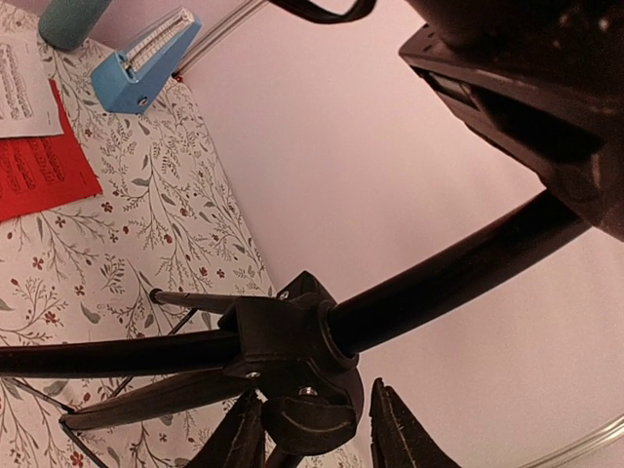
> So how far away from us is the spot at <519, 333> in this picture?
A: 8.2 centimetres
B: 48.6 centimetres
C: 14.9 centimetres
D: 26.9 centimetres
B: 48.6 centimetres
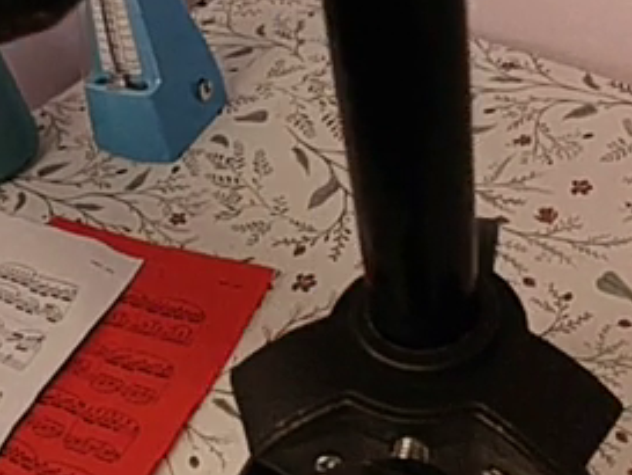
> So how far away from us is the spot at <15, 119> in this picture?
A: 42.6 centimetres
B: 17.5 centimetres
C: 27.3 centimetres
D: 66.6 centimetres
D: 66.6 centimetres
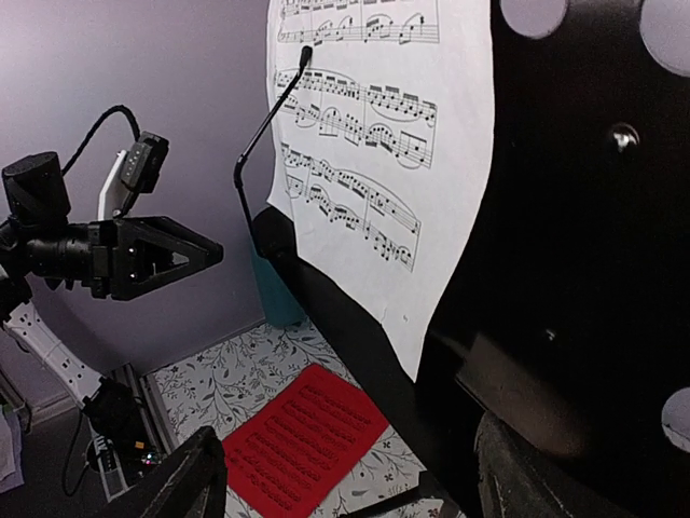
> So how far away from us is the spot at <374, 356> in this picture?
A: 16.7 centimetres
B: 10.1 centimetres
A: 16.7 centimetres
